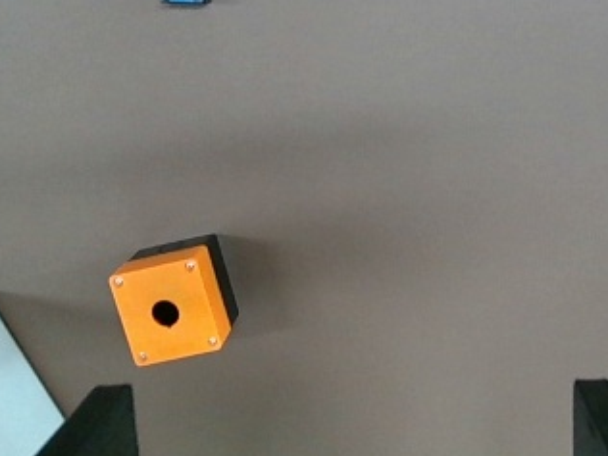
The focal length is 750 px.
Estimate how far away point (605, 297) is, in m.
0.642
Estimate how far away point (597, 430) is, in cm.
12.9
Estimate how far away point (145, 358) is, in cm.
59.1
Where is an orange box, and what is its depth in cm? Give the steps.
Position in the image: (176, 303)
Opposite edges: (159, 247), (190, 354)
Size in pixels = √((190 − 159)² + (354 − 247)²) = 111 px
Actual size ≈ 8.9 cm
Distance = focal length × actual size ÷ size in pixels = 750 × 8.9 ÷ 111 = 60.1 cm
